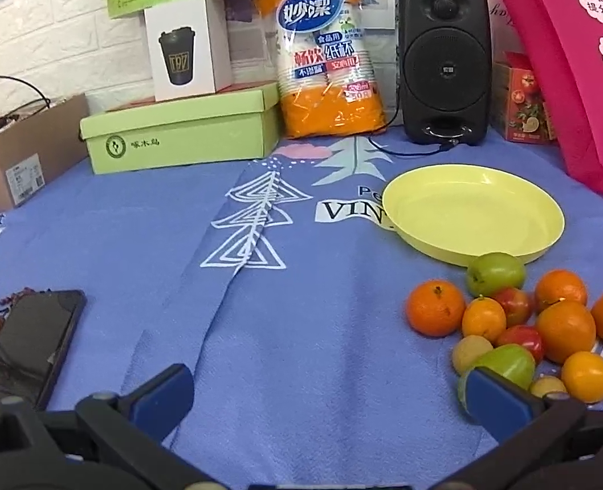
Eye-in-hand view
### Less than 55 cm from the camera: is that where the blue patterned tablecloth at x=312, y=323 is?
Yes

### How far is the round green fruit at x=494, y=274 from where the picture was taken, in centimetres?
28.6 cm

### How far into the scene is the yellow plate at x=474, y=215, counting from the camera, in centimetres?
40.0 cm

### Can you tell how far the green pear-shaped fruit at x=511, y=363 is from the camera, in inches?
7.8 in

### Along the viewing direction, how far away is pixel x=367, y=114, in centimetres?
58.6 cm

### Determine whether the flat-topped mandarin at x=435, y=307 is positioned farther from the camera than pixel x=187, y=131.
No

